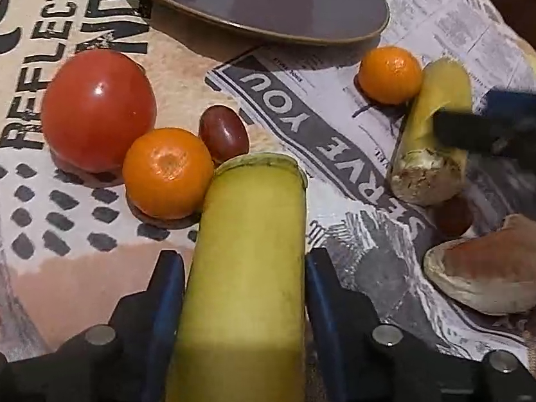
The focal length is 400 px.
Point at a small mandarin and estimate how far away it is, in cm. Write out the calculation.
Pixel: (167, 174)
Endpoints: (150, 217), (182, 128)
Size in pixels = sqrt((182 - 150)^2 + (217 - 128)^2) = 95 px
True size: about 3.5 cm
Depth = focal length * true size / size in pixels = 400 * 3.5 / 95 = 14.7 cm
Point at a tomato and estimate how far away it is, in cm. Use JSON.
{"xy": [98, 108], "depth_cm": 13.5}
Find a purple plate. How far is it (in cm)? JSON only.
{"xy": [308, 16], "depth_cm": 25.2}
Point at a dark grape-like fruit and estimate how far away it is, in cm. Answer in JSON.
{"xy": [223, 134], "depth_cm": 16.5}
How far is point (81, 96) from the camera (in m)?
0.135
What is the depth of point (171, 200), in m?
0.140
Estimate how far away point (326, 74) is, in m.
0.222
